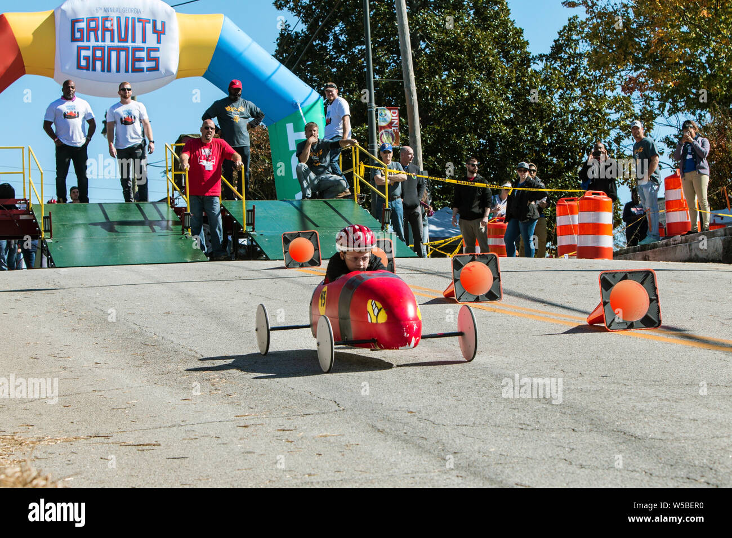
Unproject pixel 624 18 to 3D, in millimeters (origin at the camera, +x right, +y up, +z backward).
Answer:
(9229, 8948, -31547)

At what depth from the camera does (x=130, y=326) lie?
9.95 m

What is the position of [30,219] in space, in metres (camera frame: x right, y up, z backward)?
(-6.83, 1.00, -17.94)

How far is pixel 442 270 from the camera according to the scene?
14.8 meters

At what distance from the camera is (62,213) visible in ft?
61.4

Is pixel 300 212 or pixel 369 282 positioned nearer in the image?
pixel 369 282

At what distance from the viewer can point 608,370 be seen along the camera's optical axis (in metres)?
7.03

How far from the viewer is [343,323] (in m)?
7.68

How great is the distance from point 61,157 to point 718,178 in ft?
71.3

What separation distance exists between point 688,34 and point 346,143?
1520 cm

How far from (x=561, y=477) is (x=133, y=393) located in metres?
3.73

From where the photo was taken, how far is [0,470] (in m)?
4.31

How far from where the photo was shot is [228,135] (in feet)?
60.7

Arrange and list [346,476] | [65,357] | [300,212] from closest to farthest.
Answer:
[346,476] < [65,357] < [300,212]

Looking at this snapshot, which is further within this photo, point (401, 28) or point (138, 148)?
point (401, 28)

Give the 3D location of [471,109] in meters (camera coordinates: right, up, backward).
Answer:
(4.11, 6.25, -34.53)

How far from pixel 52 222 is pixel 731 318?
13.4 meters

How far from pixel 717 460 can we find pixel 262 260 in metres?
13.3

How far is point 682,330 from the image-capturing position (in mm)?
8961

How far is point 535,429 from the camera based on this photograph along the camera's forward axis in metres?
5.32

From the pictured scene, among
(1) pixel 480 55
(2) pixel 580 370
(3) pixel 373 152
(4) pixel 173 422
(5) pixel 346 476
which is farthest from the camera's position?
(1) pixel 480 55

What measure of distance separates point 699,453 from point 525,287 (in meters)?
7.77

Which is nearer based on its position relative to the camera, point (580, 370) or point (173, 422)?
point (173, 422)
